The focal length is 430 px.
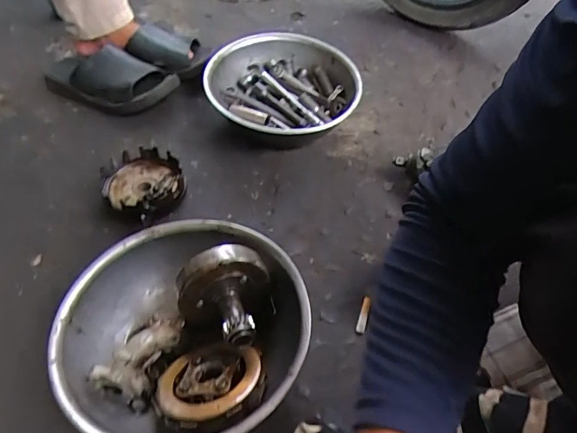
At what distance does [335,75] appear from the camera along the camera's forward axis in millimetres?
819

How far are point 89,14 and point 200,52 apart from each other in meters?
0.199

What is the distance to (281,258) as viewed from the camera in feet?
1.721

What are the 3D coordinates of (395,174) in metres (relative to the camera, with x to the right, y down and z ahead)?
(0.183, -0.071, 0.727)

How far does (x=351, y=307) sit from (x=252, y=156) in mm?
312

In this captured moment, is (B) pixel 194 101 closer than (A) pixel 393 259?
No

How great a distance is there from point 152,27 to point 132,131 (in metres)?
0.262

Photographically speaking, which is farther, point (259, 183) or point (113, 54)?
point (113, 54)

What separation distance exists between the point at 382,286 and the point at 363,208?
1.213 ft

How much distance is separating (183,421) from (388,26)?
93.7 cm

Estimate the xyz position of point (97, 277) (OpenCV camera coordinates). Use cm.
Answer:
(-22.1, 7.1, 51.5)

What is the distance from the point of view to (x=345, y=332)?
541mm

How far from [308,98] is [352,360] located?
442 millimetres

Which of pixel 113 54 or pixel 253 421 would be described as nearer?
pixel 253 421

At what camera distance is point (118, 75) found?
2.642 ft

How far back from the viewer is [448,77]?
0.891 metres

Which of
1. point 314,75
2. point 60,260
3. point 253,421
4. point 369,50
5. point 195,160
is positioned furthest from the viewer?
point 369,50

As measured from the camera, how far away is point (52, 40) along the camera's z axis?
96.7 cm

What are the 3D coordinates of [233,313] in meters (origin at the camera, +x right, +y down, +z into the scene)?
(-0.058, 0.104, 0.467)

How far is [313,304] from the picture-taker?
0.569m

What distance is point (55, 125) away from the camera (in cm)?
77.9

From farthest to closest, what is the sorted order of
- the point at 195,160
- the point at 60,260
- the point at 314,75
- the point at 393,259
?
the point at 314,75 → the point at 195,160 → the point at 60,260 → the point at 393,259

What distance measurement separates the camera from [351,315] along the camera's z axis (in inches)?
21.91
